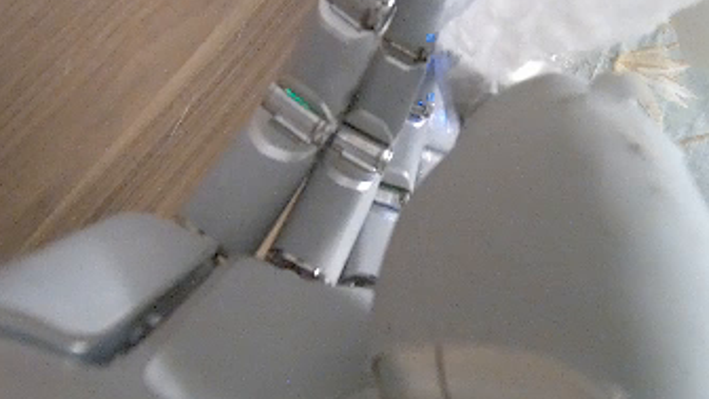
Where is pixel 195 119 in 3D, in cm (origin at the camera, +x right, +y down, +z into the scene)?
(-10.0, -4.8, 31.1)

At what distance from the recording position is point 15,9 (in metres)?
0.213

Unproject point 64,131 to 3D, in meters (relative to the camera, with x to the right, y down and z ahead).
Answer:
(-0.143, -0.032, 0.250)

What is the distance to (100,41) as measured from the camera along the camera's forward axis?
0.807 feet

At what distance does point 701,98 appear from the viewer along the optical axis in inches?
19.48

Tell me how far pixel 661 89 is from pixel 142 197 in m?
0.551

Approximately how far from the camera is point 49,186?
255mm

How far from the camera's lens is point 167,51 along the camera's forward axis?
27.7 centimetres

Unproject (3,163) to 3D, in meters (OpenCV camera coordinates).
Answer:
(-0.160, -0.016, 0.234)

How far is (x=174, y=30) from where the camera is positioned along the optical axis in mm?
275

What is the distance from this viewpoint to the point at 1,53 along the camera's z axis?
216 mm

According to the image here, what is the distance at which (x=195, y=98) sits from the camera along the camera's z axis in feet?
0.997

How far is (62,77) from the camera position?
0.784 feet

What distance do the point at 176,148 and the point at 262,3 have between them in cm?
10.5
